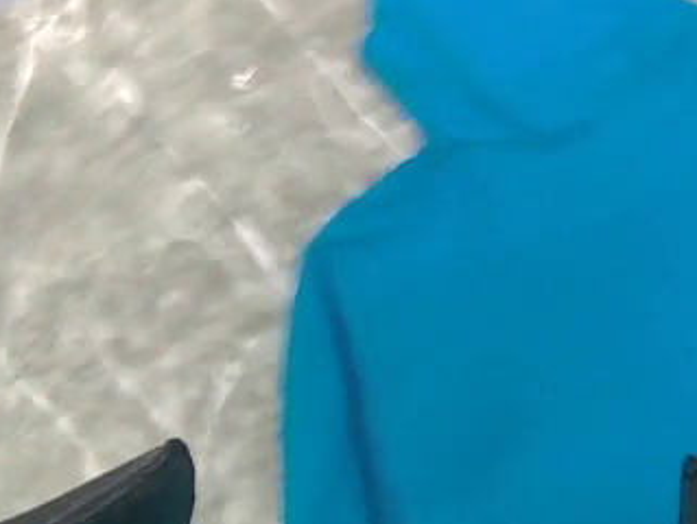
- Which is at a greater distance from the camera, the point at (x=324, y=442) or the point at (x=676, y=215)?
- the point at (x=676, y=215)
- Estimate how far from the lens the point at (x=667, y=420) is. In centimetres, please.
- ~42.2 centimeters
- Depth reading at the point at (x=188, y=149)? In centimetres, please.
- ~47.3 centimeters
- Depth of the point at (x=503, y=66) from the viewer? In centimetres, please.
- ~51.4 centimeters
